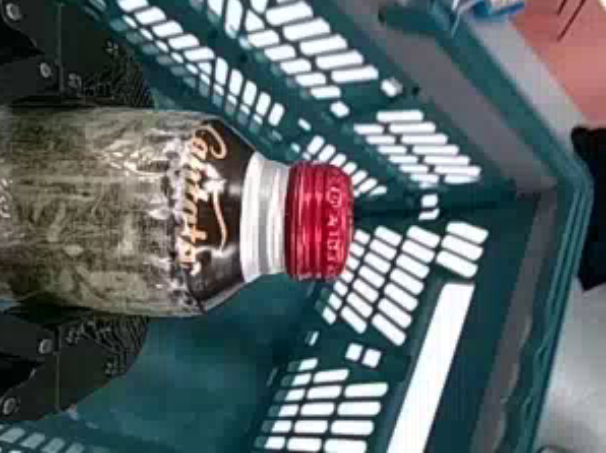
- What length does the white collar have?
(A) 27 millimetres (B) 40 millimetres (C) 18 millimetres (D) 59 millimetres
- B
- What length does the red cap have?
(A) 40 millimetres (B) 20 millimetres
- A
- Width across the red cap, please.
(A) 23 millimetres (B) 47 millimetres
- A
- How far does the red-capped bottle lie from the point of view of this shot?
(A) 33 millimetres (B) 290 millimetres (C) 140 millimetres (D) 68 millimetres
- C
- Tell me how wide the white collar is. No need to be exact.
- 14 millimetres
